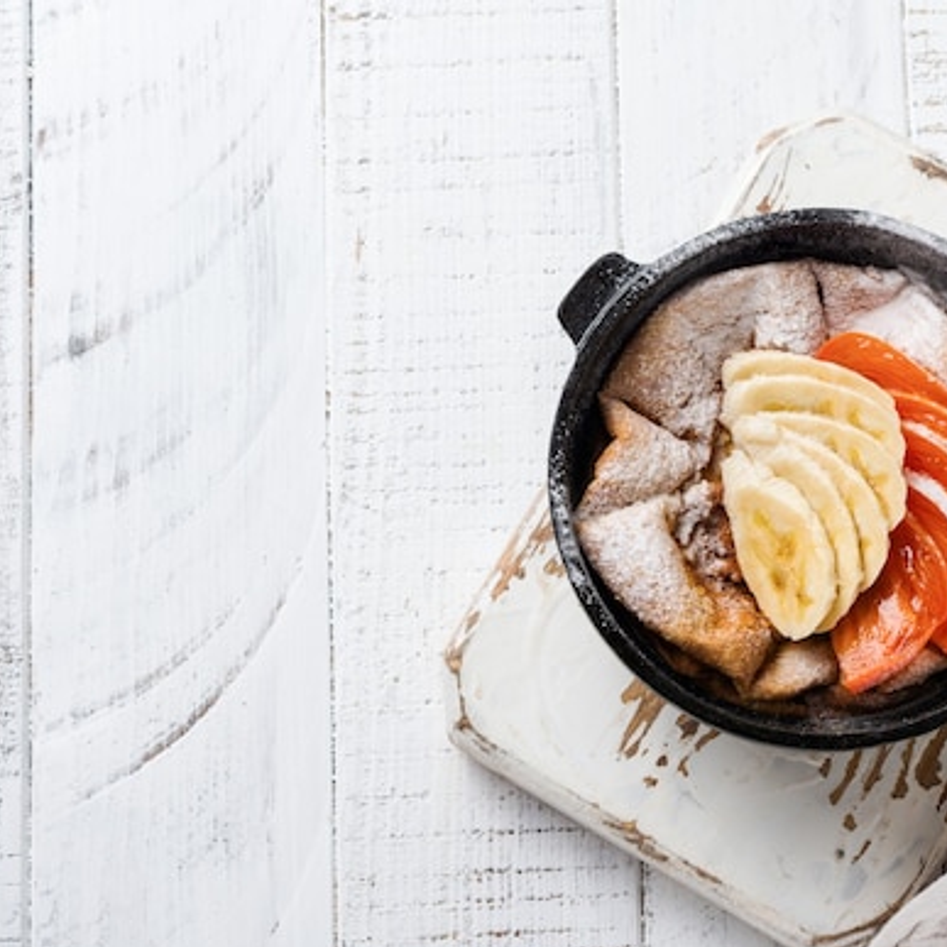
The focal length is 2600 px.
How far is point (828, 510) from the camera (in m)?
0.77
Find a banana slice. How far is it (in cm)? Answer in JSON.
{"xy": [818, 495], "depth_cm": 76.8}
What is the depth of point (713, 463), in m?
0.79
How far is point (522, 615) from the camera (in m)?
0.87
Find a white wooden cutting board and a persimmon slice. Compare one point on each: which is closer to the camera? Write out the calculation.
White wooden cutting board: pixel (816, 801), depth ≈ 87.4 cm
Persimmon slice: pixel (894, 610), depth ≈ 77.7 cm
Depths: 77.7 < 87.4
Answer: persimmon slice
